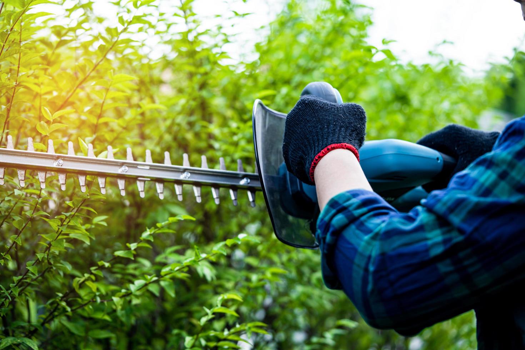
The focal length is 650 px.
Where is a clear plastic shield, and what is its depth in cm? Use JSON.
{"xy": [281, 181], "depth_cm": 97.9}
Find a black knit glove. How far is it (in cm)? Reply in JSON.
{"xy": [320, 133], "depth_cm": 80.5}
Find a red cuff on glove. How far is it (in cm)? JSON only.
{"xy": [326, 153], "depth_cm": 78.1}
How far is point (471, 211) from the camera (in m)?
0.661
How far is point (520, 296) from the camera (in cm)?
71.4
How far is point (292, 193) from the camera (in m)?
0.974
